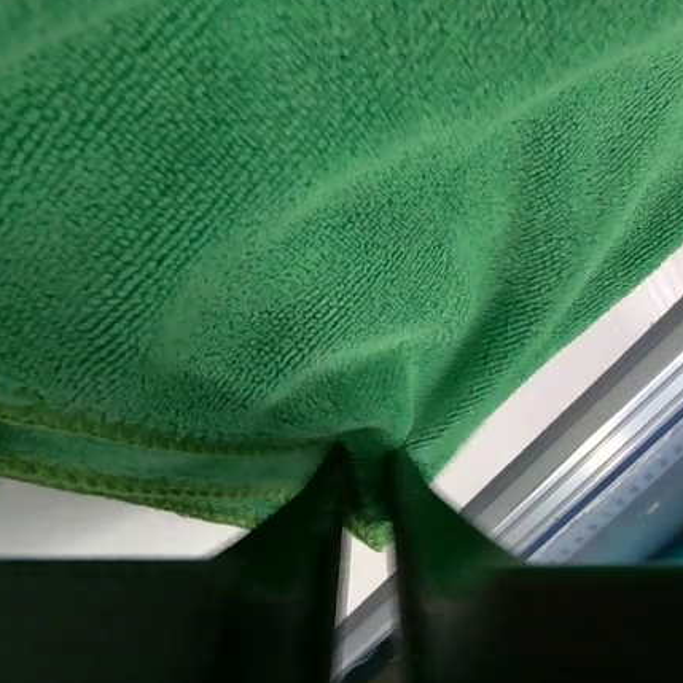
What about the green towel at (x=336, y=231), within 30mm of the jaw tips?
No.
